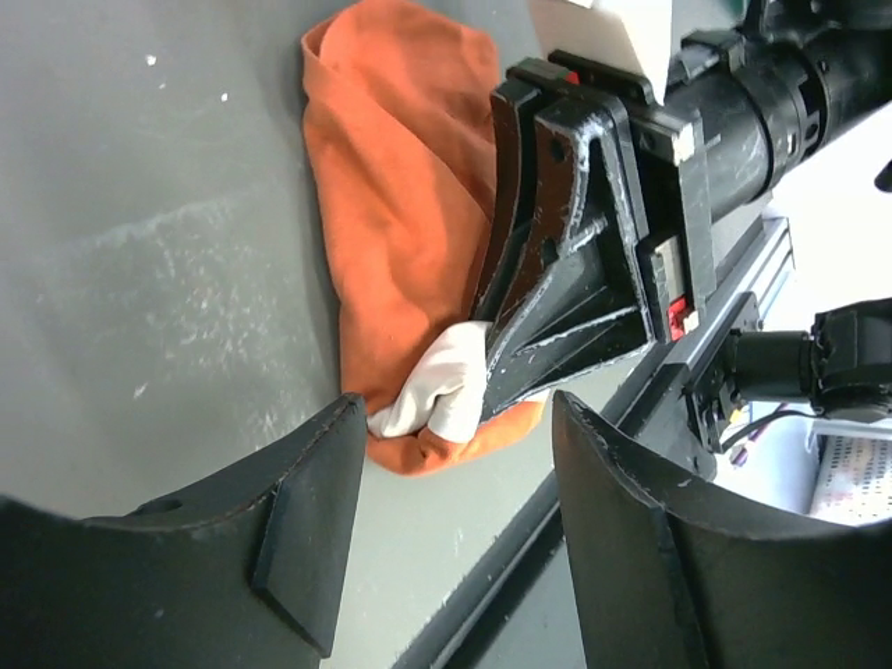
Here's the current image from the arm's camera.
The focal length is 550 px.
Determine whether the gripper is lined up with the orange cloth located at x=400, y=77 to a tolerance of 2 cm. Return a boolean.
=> False
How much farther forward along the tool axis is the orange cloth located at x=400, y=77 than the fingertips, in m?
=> 0.120 m
